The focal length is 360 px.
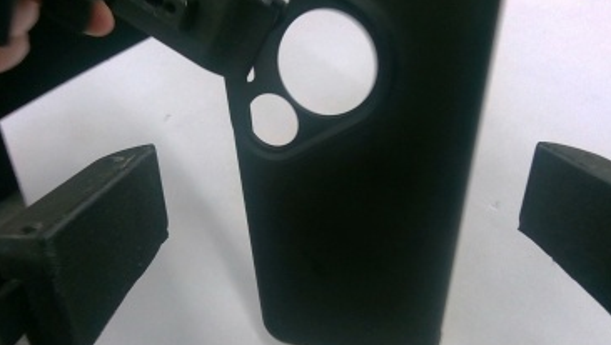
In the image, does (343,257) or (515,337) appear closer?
(343,257)

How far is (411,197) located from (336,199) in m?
0.024

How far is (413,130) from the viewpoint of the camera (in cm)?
9.9

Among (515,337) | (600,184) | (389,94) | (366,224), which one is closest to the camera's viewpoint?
(600,184)

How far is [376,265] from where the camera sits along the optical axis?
128 millimetres

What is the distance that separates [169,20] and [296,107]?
42 mm

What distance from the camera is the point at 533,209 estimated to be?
87mm

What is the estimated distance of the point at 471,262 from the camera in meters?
0.199

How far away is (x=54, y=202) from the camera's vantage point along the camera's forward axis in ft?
0.215

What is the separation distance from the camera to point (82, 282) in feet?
0.210

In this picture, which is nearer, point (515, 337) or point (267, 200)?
point (267, 200)

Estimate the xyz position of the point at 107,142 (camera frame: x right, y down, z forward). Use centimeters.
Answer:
(-17.6, -2.7, 32.7)

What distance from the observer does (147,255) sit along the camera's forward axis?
0.083 metres

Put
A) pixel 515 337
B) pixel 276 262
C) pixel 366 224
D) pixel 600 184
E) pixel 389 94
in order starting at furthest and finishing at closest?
pixel 515 337, pixel 276 262, pixel 366 224, pixel 389 94, pixel 600 184

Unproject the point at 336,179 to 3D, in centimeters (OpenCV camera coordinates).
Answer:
(1.0, 0.2, 11.6)

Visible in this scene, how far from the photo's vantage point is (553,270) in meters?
0.187

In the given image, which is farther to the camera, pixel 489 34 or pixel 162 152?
pixel 162 152

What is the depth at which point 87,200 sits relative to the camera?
66 millimetres

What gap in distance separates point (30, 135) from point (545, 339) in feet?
1.439

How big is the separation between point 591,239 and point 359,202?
6.1 cm

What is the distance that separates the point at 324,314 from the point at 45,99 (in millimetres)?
401

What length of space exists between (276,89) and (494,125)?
0.664 ft

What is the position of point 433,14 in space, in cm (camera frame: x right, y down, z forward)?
(3.0, -3.7, 8.2)
